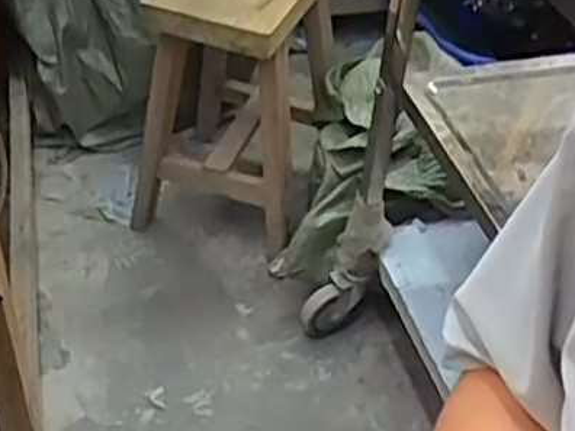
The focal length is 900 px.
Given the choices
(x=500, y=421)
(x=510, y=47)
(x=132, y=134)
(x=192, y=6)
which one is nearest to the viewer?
(x=500, y=421)

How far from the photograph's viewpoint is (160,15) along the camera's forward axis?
1.183 m

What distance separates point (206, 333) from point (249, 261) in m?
0.155

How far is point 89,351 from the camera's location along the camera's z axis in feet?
4.317

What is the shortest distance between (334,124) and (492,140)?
374 millimetres

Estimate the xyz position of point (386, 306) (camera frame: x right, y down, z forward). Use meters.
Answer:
(0.152, 0.140, 1.389)

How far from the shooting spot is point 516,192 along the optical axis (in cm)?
99.4

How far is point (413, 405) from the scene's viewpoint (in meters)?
1.313

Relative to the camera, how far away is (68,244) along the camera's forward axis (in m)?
1.476

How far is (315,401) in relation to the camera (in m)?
1.290

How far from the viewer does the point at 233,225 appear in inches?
59.24

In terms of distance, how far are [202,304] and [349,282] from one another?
0.248 metres

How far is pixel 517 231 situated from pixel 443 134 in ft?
2.059

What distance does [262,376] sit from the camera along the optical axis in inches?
51.38

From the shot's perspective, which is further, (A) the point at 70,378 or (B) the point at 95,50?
(B) the point at 95,50

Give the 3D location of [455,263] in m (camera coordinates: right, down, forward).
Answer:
(0.227, 0.065, 1.234)

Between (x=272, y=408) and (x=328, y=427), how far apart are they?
8.3 centimetres

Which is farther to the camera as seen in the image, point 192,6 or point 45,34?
point 45,34

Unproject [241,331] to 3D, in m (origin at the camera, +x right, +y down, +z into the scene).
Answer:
(-0.070, 0.177, 1.373)

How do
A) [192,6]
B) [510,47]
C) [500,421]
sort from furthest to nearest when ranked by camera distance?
1. [510,47]
2. [192,6]
3. [500,421]

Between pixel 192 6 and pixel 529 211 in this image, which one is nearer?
pixel 529 211

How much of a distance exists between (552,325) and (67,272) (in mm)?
1177

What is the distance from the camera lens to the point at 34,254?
1.333 meters
